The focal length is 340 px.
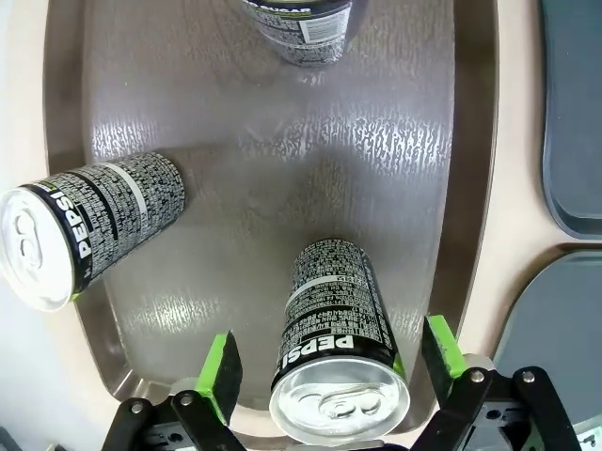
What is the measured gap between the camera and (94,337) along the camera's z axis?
241mm

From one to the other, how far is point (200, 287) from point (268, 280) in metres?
0.051

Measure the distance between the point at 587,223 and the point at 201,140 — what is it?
0.292 metres

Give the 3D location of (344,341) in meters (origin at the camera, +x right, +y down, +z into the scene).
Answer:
(0.013, 0.035, 0.116)

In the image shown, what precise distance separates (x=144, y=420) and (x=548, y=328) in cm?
30.7

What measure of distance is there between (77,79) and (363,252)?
0.234 m

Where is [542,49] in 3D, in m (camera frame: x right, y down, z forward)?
(0.159, -0.132, 0.164)

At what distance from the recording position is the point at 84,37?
0.553 ft

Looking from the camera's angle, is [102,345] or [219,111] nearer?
[219,111]

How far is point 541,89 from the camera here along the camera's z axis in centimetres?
17.5

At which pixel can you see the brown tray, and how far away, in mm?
(283, 188), 207 mm

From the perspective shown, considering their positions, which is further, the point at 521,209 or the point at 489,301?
the point at 489,301

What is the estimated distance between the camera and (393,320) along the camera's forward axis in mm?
240

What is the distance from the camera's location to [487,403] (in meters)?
0.083

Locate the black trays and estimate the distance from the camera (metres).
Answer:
(574, 113), 0.176 metres

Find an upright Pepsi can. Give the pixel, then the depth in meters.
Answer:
(338,311), 0.134 meters

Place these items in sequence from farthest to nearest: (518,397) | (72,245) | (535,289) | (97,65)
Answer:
(535,289)
(97,65)
(72,245)
(518,397)

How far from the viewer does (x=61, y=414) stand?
332 mm

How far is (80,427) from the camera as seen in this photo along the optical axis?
0.338m

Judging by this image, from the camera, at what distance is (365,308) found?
0.456 ft
